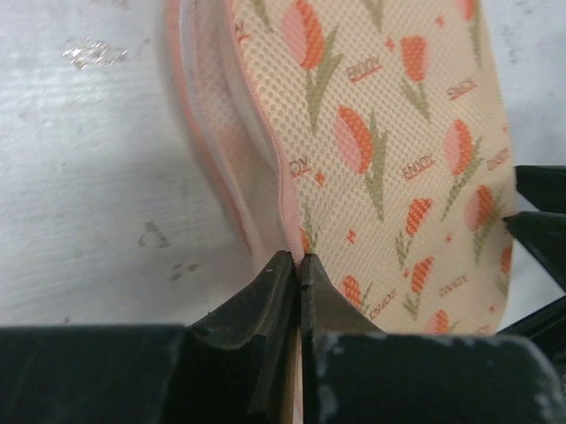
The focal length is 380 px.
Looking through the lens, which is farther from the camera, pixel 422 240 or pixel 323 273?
pixel 422 240

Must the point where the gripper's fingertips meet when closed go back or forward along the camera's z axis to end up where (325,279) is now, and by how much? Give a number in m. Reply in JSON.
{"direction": "back", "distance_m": 0.040}

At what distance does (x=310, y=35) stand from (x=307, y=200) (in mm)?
66

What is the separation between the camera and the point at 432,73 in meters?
0.187

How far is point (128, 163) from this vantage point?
0.557ft

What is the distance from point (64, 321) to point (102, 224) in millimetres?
44

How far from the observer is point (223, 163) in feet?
0.542

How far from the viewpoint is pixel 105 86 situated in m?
0.162

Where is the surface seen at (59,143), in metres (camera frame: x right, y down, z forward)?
(-0.088, -0.027, 0.158)

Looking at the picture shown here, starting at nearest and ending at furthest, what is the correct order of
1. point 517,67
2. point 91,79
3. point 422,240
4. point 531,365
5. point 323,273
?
point 531,365 → point 323,273 → point 91,79 → point 422,240 → point 517,67

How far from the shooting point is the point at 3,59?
147 millimetres

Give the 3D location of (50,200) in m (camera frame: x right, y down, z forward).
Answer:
(-0.093, -0.004, 0.160)

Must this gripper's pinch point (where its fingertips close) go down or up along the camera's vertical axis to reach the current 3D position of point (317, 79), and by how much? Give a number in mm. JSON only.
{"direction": "up", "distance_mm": 73}

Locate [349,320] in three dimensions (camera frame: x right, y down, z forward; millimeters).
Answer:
(14, 23, 81)

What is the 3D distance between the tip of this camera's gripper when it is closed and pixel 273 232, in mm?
18

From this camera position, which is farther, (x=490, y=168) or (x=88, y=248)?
(x=490, y=168)

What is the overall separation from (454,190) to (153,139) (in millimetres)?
152

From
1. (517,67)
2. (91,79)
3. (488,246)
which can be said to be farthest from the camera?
(517,67)

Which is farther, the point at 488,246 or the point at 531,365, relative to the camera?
the point at 488,246

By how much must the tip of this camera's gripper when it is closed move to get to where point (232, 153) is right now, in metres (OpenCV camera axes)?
(-0.027, -0.043, 0.013)

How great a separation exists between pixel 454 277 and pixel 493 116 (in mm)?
96

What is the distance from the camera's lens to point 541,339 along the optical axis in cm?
33.5

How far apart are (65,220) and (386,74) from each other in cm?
15.3

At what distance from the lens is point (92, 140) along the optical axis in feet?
0.534

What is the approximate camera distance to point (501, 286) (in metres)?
0.242

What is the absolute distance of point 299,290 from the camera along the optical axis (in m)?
0.126

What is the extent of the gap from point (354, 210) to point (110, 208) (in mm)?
106
